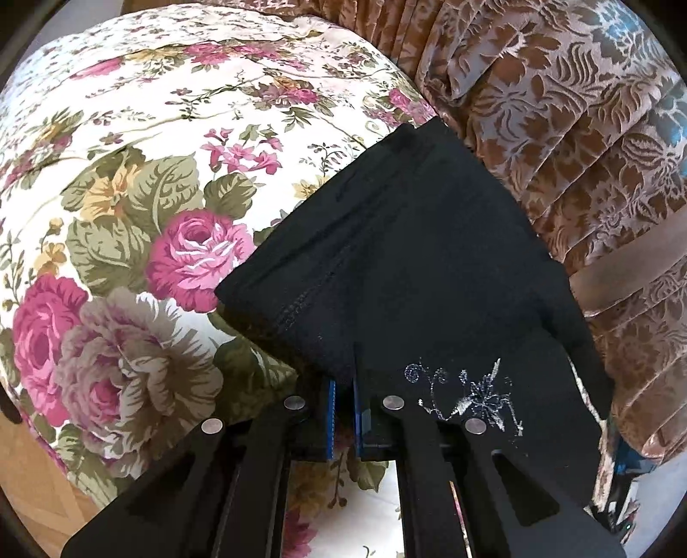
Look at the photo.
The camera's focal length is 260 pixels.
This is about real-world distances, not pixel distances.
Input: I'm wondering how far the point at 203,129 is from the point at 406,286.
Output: Straight line: 17 cm.
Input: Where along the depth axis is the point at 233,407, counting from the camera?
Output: It's about 9 cm away.
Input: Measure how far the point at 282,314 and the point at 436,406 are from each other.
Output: roughly 9 cm
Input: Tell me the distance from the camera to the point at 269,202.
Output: 14 cm, roughly.
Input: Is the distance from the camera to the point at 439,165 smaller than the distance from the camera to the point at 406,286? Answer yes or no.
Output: no
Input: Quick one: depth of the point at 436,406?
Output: The depth is 13 cm.
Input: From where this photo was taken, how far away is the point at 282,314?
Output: That's 11 cm.
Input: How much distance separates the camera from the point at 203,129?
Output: 14 cm or so.
